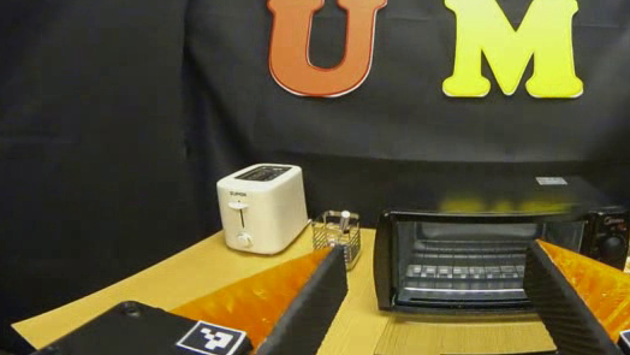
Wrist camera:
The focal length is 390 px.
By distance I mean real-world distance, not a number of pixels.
Judging from the image, how far is point x=605, y=71 from point x=455, y=129? Answer in a sentence. The vector from point x=605, y=71 to point x=455, y=129 has a length of 39.4 cm.
Is point x=572, y=327 further back in the scene than point x=455, y=129? (yes/no) no
What distance is point x=299, y=131 from the camera at? Answer in a sentence. In this image, the depth of point x=299, y=131 is roughly 92.0 cm.
